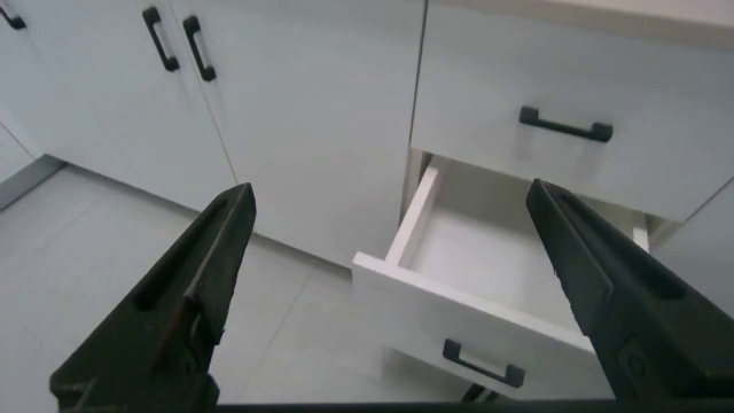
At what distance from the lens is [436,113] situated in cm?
50.4

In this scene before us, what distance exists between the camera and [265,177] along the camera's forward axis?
771 mm

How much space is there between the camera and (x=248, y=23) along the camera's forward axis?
51.1 centimetres

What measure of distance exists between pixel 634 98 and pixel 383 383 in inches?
28.64

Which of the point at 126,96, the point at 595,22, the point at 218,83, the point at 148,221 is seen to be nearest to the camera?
the point at 595,22

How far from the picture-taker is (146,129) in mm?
815

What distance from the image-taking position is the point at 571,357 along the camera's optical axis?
1.336 ft

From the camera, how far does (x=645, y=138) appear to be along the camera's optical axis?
1.390ft

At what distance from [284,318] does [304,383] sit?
6.39 inches

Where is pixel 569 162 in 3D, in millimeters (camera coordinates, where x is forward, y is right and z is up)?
(483, 262, 63)

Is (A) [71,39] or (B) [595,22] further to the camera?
(A) [71,39]

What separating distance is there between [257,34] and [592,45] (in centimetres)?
40.8

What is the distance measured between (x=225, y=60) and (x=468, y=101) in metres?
0.368

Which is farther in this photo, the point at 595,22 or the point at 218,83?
the point at 218,83

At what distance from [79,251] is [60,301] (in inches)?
5.69

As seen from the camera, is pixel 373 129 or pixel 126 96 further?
pixel 126 96

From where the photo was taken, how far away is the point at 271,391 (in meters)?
0.837

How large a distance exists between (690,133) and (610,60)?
0.125 m

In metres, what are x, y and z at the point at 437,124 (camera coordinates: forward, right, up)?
(0.517, 0.099, 0.119)

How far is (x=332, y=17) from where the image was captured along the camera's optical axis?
18.07 inches

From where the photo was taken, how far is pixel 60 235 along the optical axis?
3.534ft

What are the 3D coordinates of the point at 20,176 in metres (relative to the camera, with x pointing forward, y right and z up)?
(1.122, -1.021, 0.106)

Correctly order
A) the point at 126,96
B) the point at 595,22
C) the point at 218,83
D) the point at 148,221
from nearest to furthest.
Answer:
the point at 595,22 → the point at 218,83 → the point at 126,96 → the point at 148,221
